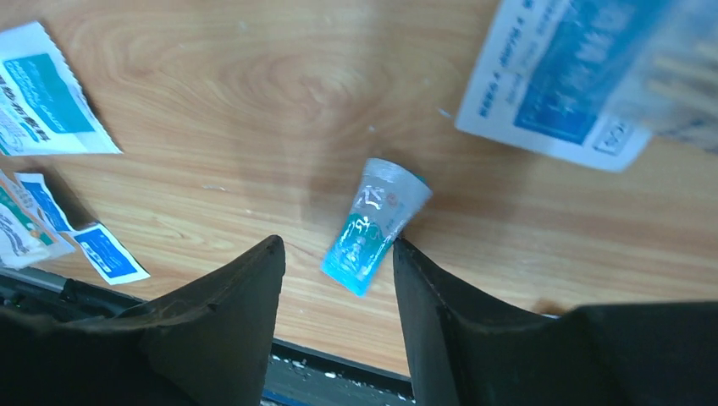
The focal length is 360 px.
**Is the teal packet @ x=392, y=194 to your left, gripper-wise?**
No

